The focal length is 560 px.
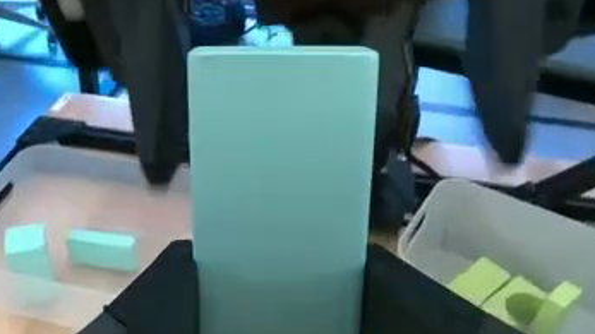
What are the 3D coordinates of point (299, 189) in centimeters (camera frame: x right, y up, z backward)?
(0.0, -0.4, -9.1)

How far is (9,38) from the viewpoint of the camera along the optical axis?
284.2 centimetres

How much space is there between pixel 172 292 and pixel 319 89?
38 millimetres

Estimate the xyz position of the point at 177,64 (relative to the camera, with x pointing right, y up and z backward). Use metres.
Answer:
(-0.033, 0.028, -0.148)

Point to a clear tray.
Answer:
[2,211]

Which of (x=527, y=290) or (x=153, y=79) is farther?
(x=527, y=290)

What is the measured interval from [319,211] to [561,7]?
0.10 meters

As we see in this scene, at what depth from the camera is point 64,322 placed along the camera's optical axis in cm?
43.8

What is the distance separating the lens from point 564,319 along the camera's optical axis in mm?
470

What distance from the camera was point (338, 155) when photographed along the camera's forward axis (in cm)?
9.0

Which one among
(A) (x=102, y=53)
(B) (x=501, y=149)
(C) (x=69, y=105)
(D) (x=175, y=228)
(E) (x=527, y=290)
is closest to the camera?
(B) (x=501, y=149)

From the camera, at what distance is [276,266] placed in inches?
3.71

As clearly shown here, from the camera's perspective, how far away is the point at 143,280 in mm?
83

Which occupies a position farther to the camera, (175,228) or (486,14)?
(175,228)

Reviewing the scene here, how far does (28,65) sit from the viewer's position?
2.67 m

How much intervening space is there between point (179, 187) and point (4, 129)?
1.96 metres

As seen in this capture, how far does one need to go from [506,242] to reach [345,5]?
0.40 metres

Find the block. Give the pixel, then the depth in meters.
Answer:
(283, 187), 0.091 meters

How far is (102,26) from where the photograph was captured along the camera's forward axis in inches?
6.79
